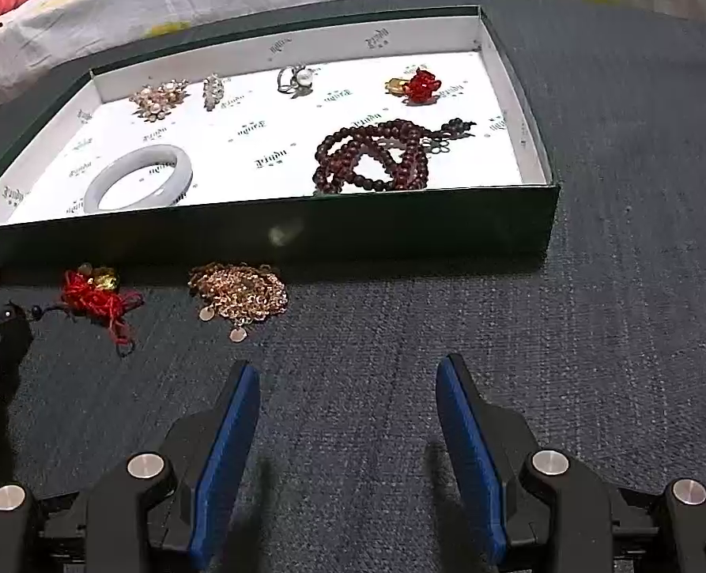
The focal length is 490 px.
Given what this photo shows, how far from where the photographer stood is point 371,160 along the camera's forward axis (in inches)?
9.51

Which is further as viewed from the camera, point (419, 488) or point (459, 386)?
point (419, 488)

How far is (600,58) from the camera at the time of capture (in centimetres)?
30.0

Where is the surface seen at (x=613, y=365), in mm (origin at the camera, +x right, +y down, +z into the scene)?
(90, 29, 149)

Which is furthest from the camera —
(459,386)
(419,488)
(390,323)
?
(390,323)

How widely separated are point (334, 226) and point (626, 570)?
0.514 ft

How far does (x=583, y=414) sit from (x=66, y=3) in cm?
86.4

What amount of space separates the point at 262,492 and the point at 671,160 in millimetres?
247

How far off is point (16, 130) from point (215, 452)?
0.465 metres

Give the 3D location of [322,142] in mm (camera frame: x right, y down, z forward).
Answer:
(-15, -74, 242)

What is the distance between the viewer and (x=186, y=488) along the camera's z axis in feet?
0.245

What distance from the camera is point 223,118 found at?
11.80 inches

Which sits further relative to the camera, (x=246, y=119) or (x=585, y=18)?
(x=585, y=18)

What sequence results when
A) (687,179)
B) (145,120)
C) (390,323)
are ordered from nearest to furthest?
(390,323) < (687,179) < (145,120)

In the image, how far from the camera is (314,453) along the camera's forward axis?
0.486 ft

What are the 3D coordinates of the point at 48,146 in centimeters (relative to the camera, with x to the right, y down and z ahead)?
(-23.5, -10.4, 30.8)

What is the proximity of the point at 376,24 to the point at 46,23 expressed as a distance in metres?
0.657

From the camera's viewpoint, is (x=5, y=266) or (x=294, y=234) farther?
(x=5, y=266)

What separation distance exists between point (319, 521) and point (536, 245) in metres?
0.129

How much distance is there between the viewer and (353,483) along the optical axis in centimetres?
14.0

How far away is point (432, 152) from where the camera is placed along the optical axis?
0.785 feet

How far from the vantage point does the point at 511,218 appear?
0.173 meters

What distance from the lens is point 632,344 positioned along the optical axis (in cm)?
15.2
